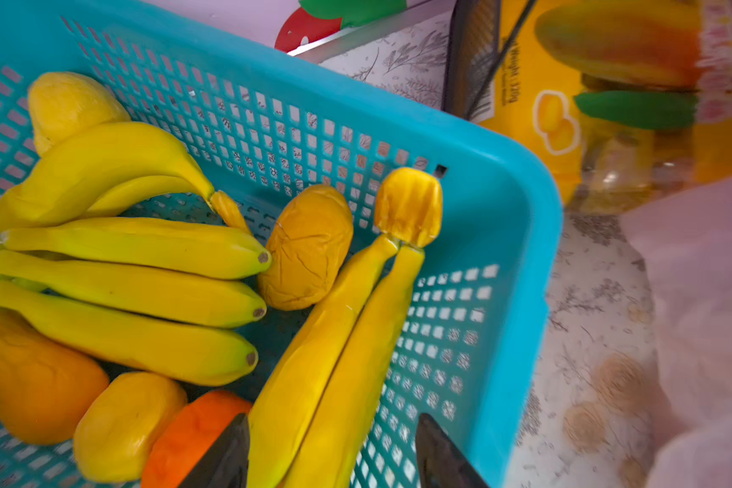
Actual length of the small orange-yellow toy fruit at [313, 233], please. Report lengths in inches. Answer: 3.2
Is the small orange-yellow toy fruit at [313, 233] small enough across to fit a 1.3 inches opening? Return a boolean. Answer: false
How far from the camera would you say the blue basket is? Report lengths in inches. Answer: 7.0
